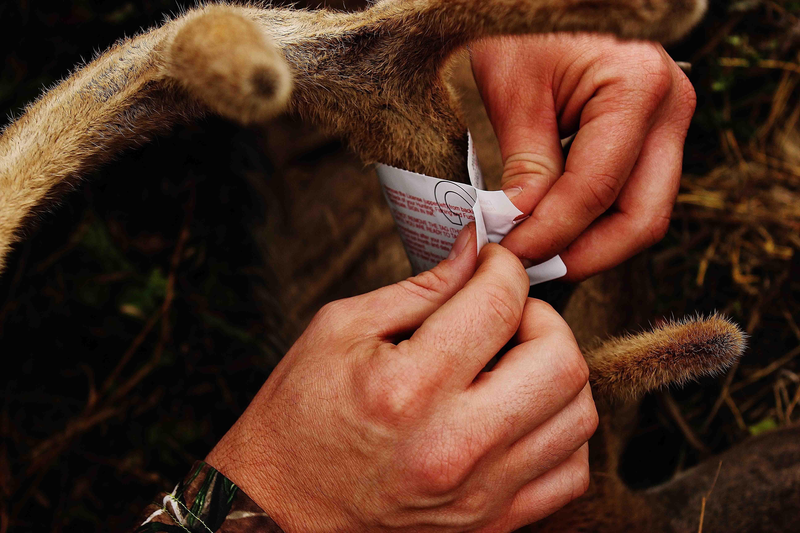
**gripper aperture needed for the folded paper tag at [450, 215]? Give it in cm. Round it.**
5 centimetres

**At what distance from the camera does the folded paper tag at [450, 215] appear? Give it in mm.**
265 millimetres

